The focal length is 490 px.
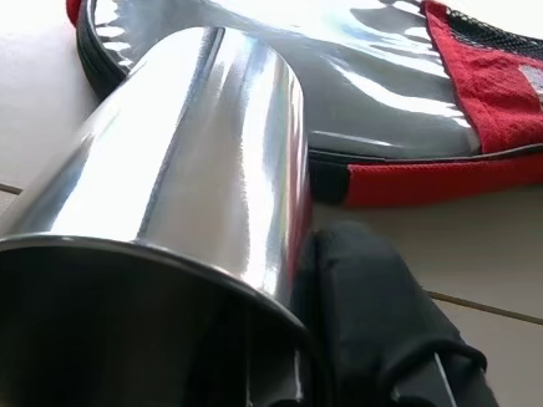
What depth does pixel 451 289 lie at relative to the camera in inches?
6.82

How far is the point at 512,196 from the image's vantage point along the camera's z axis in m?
0.227

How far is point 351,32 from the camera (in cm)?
27.0

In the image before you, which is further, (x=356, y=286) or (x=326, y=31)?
(x=326, y=31)

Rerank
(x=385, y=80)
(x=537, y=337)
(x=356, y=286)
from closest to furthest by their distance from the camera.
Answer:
(x=356, y=286)
(x=537, y=337)
(x=385, y=80)

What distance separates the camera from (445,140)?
8.32 inches

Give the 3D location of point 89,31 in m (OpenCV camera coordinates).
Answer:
(-0.075, -0.070, 0.198)

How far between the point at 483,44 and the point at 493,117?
0.290ft

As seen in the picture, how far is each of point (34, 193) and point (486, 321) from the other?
0.495 feet

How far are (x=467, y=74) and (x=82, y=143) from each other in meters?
0.232

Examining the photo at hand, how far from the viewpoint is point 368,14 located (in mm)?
291

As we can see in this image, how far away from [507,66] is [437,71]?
1.72 inches

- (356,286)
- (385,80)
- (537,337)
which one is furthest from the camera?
(385,80)

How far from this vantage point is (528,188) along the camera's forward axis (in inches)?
9.24

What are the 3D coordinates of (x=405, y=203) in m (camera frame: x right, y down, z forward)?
(0.052, 0.000, 0.195)

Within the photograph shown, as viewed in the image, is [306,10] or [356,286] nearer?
[356,286]

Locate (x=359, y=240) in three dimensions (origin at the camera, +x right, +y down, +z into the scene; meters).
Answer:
(0.013, 0.006, 0.074)

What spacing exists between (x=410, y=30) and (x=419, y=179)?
13.8 cm

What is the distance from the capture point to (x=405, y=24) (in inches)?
11.53

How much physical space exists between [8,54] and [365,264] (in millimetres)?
206

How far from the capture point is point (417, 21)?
0.983 feet

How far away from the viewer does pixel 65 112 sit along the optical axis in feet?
0.633

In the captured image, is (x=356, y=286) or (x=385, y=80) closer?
(x=356, y=286)
